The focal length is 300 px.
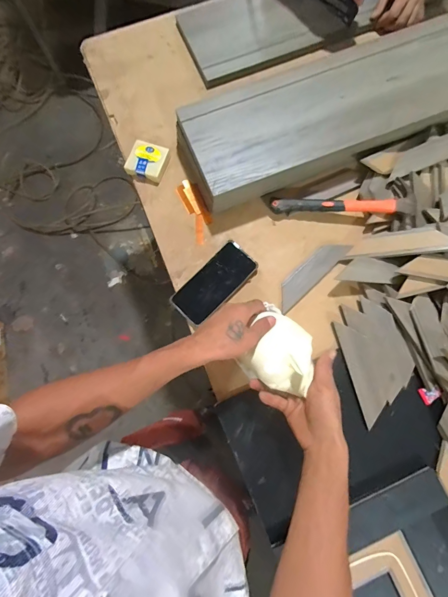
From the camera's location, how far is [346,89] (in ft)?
1.836

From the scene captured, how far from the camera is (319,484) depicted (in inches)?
14.06

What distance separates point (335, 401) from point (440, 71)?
623 mm

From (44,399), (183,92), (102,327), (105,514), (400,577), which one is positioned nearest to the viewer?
(105,514)

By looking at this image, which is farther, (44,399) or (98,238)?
(98,238)

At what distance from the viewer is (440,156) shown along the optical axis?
0.576 metres

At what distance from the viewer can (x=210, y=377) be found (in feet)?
1.724

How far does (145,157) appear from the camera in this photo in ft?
1.977

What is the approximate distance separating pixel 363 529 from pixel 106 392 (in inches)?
17.41

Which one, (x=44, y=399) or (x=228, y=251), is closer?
(x=44, y=399)

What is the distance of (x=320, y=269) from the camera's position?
57.2 cm

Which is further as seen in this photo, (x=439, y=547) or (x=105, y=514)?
(x=439, y=547)

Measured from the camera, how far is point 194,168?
584mm

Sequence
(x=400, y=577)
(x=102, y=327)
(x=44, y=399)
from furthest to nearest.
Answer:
(x=102, y=327), (x=400, y=577), (x=44, y=399)

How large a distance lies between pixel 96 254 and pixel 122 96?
87.1 centimetres

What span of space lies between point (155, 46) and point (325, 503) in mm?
886

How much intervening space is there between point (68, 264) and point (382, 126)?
52.72 inches

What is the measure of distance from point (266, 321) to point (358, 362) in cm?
20.6

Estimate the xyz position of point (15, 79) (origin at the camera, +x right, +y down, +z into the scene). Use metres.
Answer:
(-1.039, -1.092, 1.519)

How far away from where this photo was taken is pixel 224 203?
591 mm

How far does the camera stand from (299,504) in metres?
0.363

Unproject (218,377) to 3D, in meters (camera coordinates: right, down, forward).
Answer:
(-0.009, 0.135, 0.524)

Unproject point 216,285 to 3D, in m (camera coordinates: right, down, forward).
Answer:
(-0.015, -0.023, 0.560)
